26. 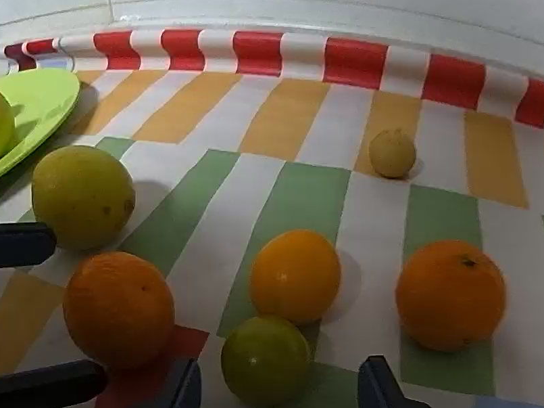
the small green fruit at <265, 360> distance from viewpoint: 12.5 cm
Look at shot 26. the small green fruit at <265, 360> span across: 2.9 cm
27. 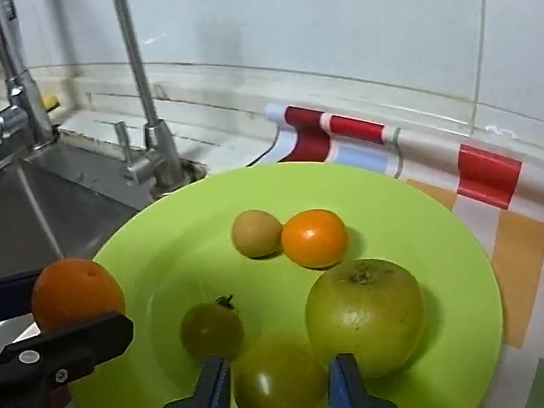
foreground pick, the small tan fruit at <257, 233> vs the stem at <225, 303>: the stem
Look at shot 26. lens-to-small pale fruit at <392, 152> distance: 21.0 cm
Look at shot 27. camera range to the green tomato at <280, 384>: 10.8 cm
